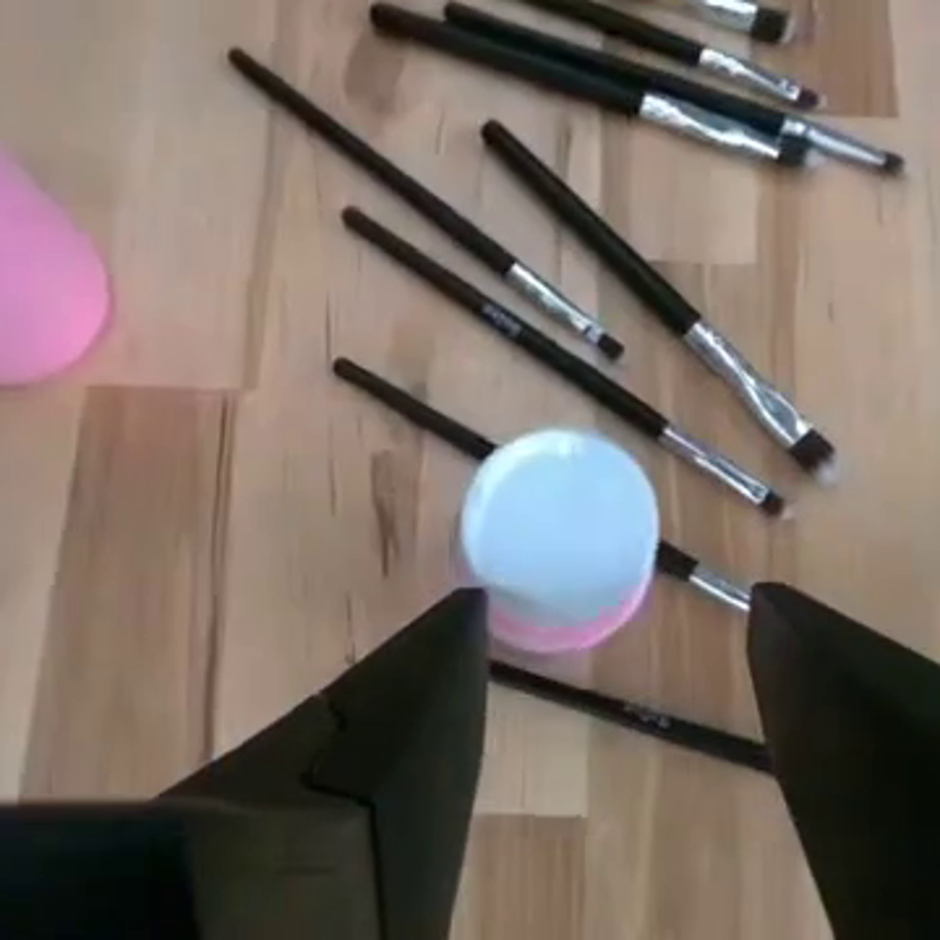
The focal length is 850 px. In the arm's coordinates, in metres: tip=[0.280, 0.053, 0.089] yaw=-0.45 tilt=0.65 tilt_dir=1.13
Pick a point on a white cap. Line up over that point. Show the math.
White cap: pixel (557, 539)
Spot straight below the gripper: (598, 666)
Gap right in the picture ~ -0.011 m
Gap up in the picture ~ 0.015 m
Picture right, in the arm's axes = (cos(yaw), sin(yaw)) = (cos(-0.45), sin(-0.45)) = (0.900, -0.435)
Picture up, in the arm's axes = (-sin(yaw), cos(yaw)) = (0.435, 0.900)
Move = gap right * picture right + gap up * picture up = -0.011 * (0.900, -0.435) + 0.015 * (0.435, 0.900) = (-0.003, 0.018) m
Goal = tip + move = (0.280, 0.053) + (-0.003, 0.018) = (0.277, 0.071) m
Distance to move = sqrt((-0.003)**2 + 0.018**2) = 0.018 m
Already lined up (within 0.02 m)? 0.018 < 0.02, so yes
